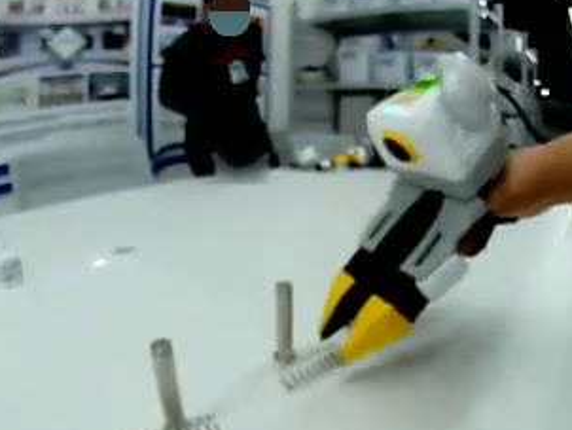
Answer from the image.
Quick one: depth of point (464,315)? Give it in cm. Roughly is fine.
34 centimeters
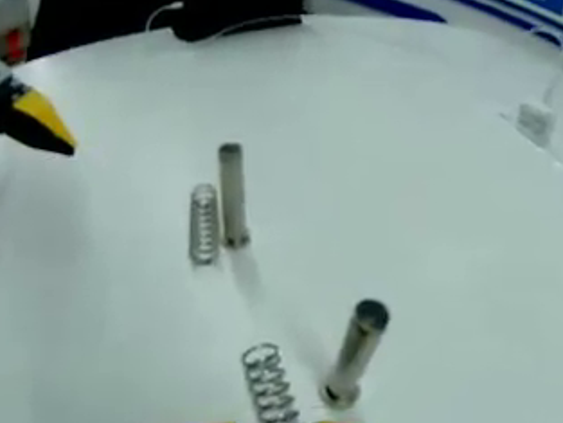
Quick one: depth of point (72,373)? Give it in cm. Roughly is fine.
14 centimeters
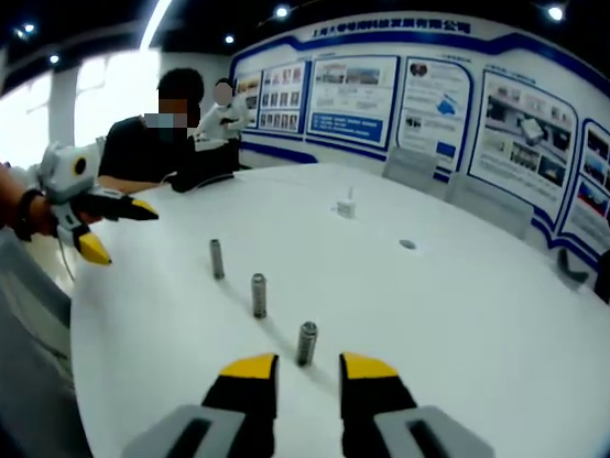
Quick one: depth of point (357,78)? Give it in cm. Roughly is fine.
213 centimeters
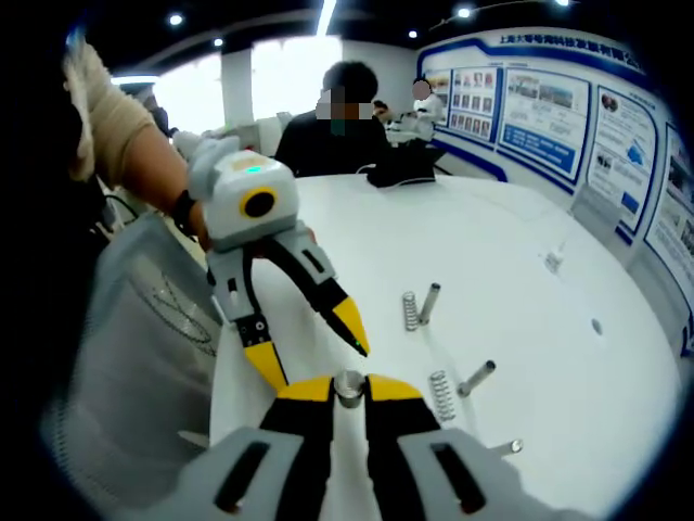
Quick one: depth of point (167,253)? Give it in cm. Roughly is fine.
20 centimeters
